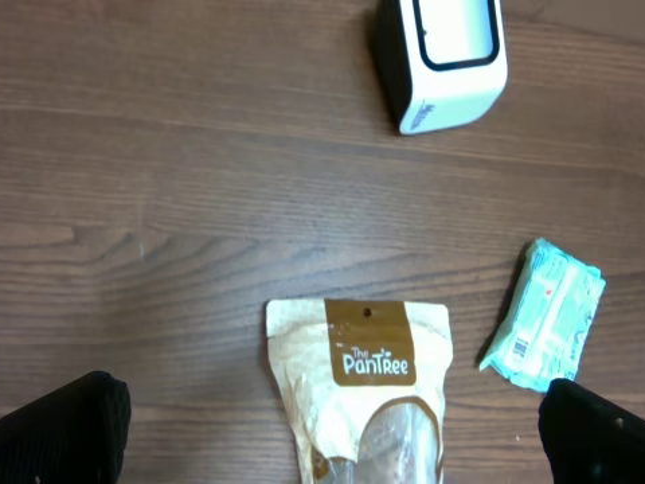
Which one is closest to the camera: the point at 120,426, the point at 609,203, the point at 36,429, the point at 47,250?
the point at 36,429

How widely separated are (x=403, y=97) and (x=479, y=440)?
0.940 ft

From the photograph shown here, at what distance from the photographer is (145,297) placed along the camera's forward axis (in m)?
0.319

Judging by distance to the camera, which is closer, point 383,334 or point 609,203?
point 383,334

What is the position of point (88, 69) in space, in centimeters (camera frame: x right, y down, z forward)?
(-18.2, -13.4, 34.0)

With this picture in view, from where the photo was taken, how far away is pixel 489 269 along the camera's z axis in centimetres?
38.4

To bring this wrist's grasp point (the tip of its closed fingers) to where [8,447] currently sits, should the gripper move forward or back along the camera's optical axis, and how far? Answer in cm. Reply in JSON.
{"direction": "back", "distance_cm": 3.0}

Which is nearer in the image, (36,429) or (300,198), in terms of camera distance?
(36,429)

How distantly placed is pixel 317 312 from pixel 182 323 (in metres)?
0.100

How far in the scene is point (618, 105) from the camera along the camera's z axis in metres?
0.452

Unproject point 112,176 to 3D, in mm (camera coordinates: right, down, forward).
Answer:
(-157, -49, 329)

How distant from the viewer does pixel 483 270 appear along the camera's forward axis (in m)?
0.383

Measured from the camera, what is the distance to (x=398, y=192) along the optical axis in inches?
14.90

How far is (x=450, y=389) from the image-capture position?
357 mm

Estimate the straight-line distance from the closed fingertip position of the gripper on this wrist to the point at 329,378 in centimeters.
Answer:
21.2

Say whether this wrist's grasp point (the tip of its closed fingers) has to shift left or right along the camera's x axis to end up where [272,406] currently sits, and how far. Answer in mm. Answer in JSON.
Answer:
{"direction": "left", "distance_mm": 38}

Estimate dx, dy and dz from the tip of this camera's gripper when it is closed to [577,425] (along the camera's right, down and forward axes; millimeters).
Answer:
(48, 1, -14)

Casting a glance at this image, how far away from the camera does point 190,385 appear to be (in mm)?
315

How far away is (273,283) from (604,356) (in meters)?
0.312

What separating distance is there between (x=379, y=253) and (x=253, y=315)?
115 millimetres

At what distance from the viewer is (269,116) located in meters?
0.365

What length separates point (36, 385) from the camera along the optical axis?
0.294m

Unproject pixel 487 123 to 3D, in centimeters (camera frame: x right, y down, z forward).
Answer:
(15.7, -11.3, 41.2)

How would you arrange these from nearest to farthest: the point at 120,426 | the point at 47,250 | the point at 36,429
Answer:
the point at 36,429 < the point at 120,426 < the point at 47,250

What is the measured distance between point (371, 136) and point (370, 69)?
0.065m

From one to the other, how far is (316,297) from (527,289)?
17.8 centimetres

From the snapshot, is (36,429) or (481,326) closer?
(36,429)
